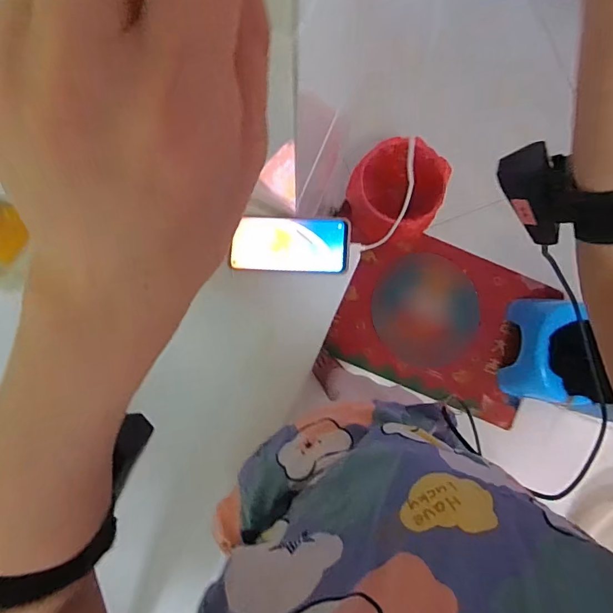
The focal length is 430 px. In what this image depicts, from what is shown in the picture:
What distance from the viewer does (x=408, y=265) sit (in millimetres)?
1411

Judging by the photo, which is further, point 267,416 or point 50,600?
point 267,416

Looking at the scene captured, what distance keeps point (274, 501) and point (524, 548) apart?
0.817 feet

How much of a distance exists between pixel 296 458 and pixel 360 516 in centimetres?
13.2

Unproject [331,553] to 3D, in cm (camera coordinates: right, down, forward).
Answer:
(1.8, 17.5, 30.7)

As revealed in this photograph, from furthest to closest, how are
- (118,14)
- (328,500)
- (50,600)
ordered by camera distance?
(328,500)
(50,600)
(118,14)

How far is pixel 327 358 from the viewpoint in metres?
1.322

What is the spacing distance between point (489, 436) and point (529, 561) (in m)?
1.238

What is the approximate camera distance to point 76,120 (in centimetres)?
8.5

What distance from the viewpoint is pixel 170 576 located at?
540 millimetres

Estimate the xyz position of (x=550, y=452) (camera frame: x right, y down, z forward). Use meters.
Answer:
(0.712, 0.425, 1.264)

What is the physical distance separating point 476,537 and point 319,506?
13.7 cm

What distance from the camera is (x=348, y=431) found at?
1.494ft

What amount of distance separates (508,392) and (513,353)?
12.3 centimetres

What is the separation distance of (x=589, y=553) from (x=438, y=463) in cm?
11.7

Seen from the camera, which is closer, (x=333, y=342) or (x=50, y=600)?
(x=50, y=600)

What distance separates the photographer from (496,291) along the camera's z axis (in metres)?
1.348

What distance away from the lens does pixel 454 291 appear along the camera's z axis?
1.388m

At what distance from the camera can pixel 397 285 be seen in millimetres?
1423

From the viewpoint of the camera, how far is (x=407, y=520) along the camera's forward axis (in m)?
0.293

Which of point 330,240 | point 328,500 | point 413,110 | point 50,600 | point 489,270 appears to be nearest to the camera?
point 50,600

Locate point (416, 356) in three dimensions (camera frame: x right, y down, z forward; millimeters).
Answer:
(360, 165, 1422)

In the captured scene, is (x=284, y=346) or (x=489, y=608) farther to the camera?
(x=284, y=346)
